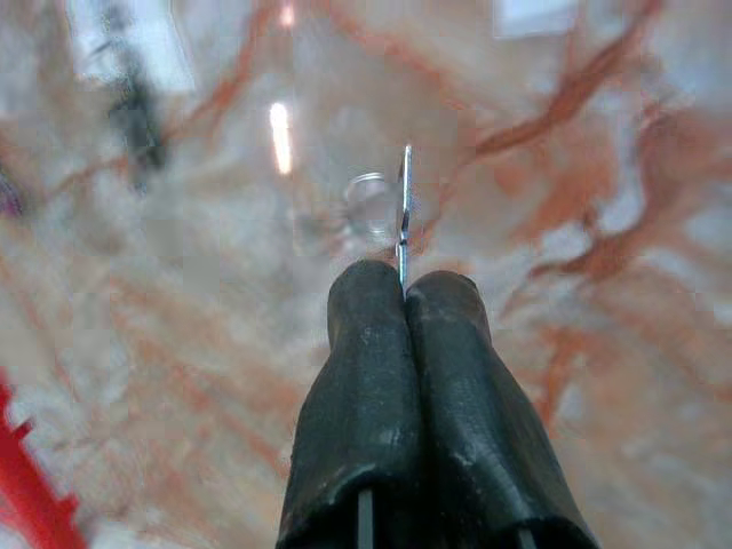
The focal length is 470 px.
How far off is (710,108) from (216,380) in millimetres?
392

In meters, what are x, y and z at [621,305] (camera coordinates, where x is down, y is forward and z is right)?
(0.019, 0.249, 0.137)

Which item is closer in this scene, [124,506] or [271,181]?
[271,181]

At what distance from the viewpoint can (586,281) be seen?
24.9 cm

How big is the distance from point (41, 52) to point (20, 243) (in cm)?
20.2

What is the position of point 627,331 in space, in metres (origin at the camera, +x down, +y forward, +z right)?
(0.034, 0.254, 0.143)

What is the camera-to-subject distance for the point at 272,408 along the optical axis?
0.400m

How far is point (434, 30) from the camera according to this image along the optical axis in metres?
0.217

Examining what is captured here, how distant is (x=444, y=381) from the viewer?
2.50 inches

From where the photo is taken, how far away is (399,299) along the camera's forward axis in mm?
89

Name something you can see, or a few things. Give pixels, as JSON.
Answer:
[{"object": "thin silver key ring", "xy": [404, 212]}]

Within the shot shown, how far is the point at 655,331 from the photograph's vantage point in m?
0.249

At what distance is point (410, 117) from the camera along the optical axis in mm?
241

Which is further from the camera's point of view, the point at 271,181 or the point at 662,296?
the point at 271,181

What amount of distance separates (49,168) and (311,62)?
249 mm

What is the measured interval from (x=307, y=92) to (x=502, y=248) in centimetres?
13.8

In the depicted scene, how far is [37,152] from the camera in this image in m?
0.355

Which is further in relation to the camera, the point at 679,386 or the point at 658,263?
the point at 679,386
